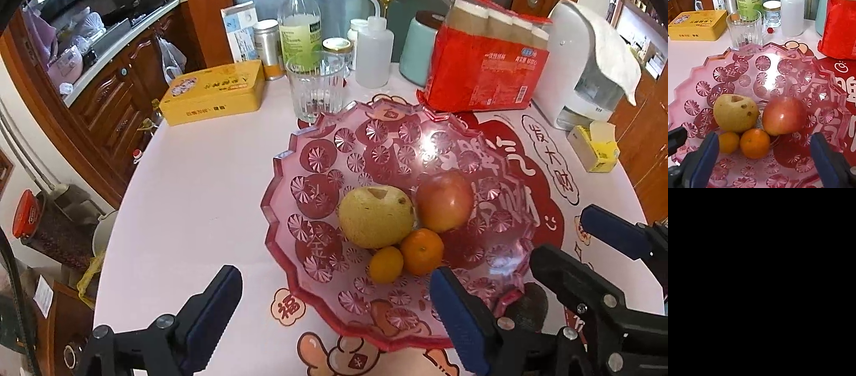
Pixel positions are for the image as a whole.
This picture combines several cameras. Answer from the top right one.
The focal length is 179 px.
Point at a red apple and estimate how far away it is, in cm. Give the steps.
Position in the image: (783, 115)
Opposite edges: (762, 119), (806, 111)
Size in the image = √((806 − 762)² + (119 − 111)²) = 45 px
Real size ≈ 6.6 cm
Depth = focal length × real size / size in the image = 179 × 6.6 / 45 = 26.3 cm
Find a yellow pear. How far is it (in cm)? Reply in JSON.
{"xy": [735, 112], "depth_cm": 25.5}
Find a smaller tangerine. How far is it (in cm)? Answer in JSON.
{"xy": [729, 142], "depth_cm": 25.0}
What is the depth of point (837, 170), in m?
0.074
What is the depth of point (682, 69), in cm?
41.4
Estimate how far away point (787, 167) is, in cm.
22.6
